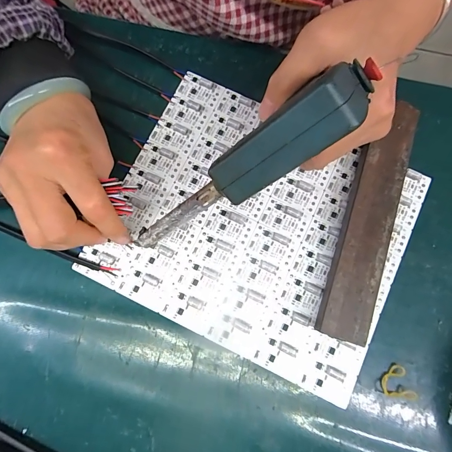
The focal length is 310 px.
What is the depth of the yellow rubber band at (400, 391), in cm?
23.7
